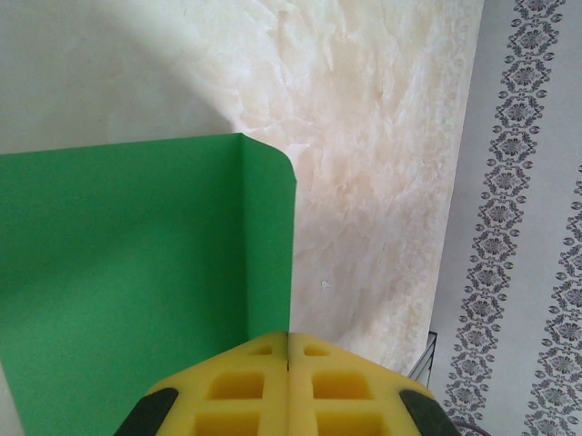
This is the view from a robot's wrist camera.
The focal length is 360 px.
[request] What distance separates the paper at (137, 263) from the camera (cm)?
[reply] Roughly 12.5cm
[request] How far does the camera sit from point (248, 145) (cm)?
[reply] Roughly 15.2cm
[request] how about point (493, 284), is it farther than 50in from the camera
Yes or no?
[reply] No
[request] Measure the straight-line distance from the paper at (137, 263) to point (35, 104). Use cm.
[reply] Roughly 5.8cm
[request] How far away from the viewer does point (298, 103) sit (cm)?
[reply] Roughly 19.1cm
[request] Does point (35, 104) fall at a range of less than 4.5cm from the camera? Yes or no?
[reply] No
